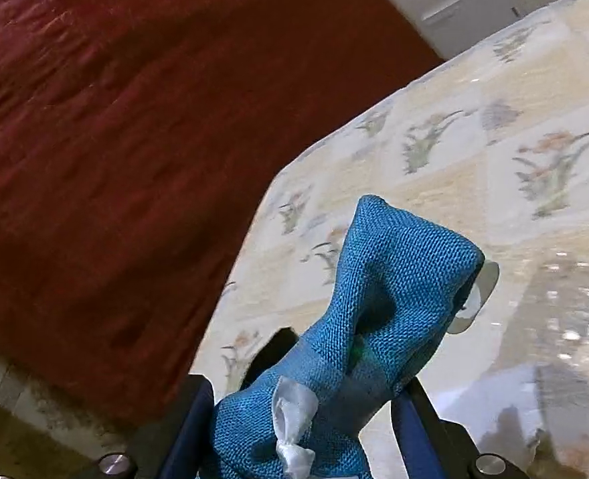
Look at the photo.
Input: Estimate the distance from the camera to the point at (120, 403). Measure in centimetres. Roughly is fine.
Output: Around 63 centimetres.
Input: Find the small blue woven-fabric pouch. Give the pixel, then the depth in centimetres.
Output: (353, 352), 10 centimetres
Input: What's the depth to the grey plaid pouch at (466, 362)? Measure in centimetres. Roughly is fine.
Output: I can't spot any grey plaid pouch.
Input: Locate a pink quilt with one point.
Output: I can't tell, because I don't see any pink quilt.
